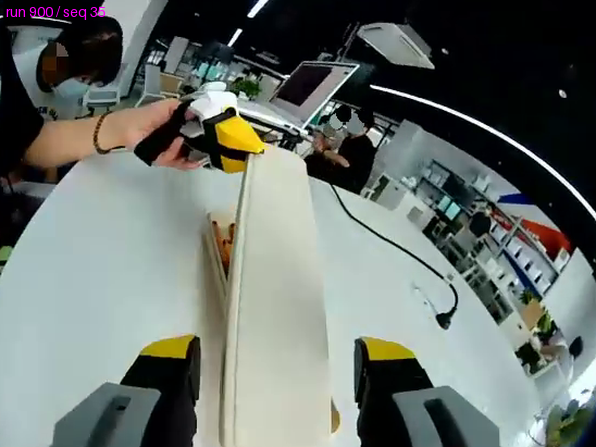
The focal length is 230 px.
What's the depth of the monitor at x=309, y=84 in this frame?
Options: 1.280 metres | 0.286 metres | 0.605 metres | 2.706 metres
0.605 metres
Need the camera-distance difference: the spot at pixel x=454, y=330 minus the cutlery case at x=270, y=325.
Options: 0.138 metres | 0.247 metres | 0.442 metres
0.247 metres
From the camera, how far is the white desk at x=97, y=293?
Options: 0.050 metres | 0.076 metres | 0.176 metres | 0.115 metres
0.115 metres
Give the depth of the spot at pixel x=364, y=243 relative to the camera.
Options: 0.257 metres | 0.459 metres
0.459 metres
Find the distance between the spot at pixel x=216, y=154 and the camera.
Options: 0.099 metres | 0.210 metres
0.210 metres
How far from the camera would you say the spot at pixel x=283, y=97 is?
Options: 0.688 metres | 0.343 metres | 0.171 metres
0.688 metres
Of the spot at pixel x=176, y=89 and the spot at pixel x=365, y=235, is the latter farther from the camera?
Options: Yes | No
No
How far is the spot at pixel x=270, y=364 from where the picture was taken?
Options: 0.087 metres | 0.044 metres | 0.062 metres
0.087 metres
